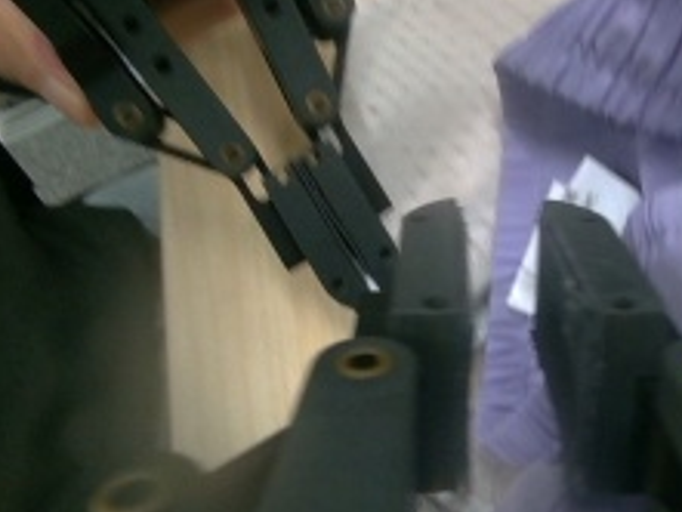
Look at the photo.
Question: Guess how far the point at (50, 263) is from the lens. [cm] Digits only.
Answer: 26.7

Question: Answer this for the image: the point at (75, 427) closer to the camera than the point at (189, 90)?
Answer: no

Question: Can you tell how far the point at (84, 7) is from the camera? [cm] Digits only.
Answer: 14.4

Question: Guess how far the point at (458, 272) is from the lens. [cm] Digits only.
Answer: 8.3

Question: Estimate how far from the lens the point at (473, 10) is. [cm] Digits only.
Answer: 20.7

Question: If you measured straight from the point at (189, 90) to the point at (50, 263) with a ruler, what would you get? [cm] Digits only.
Answer: 14.6

Question: Check whether the distance from the camera to the point at (328, 131) exceeds 6 cm.
Answer: yes

Question: Judging from the image, how far is the point at (328, 131) from the point at (458, 272)? [cm] Digits only.
Answer: 8.0

